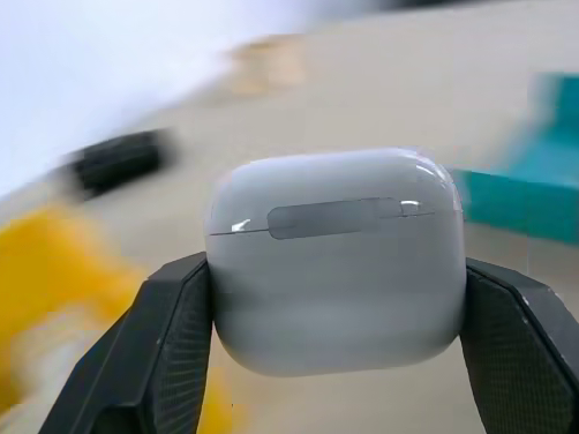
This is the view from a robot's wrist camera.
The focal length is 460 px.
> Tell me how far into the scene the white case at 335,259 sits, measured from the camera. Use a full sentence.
From the viewpoint of this photo, the white case at 335,259 is 8.8 cm away.
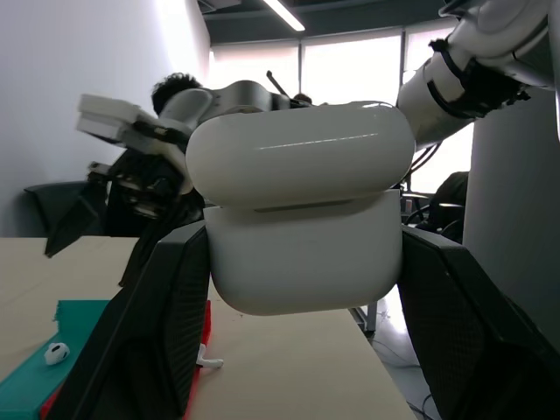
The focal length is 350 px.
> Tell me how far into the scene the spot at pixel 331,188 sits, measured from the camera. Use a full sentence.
From the viewpoint of this photo, the spot at pixel 331,188 is 7.8 cm away.
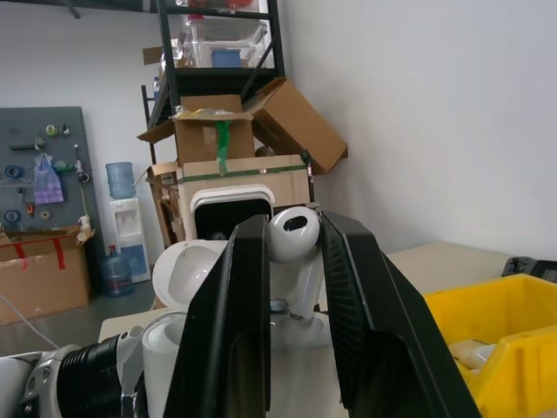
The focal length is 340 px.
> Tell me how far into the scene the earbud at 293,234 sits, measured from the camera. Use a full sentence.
From the viewpoint of this photo, the earbud at 293,234 is 9.3 cm away.
